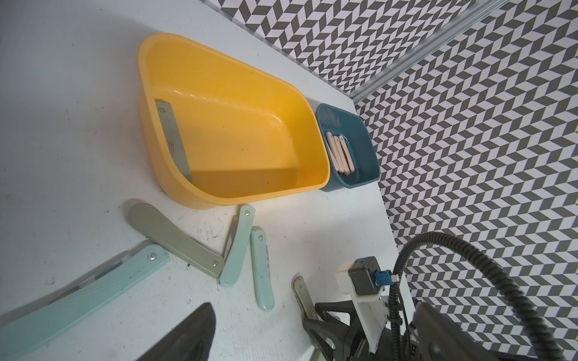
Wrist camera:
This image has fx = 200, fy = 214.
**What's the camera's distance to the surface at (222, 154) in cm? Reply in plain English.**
In this image, the depth of the surface at (222, 154) is roughly 27.7 centimeters.

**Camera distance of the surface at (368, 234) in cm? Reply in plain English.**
From the viewpoint of this photo, the surface at (368, 234) is 55.0 centimeters away.

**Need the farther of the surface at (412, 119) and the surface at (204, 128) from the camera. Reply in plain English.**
Looking at the surface at (412, 119) and the surface at (204, 128), the one further back is the surface at (412, 119).

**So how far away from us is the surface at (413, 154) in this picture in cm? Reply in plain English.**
The distance between the camera and the surface at (413, 154) comes out to 68.9 centimeters.

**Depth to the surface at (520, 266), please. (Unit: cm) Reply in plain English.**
The estimated depth of the surface at (520, 266) from the camera is 55.2 centimeters.

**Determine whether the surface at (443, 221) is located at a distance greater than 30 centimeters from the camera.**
yes

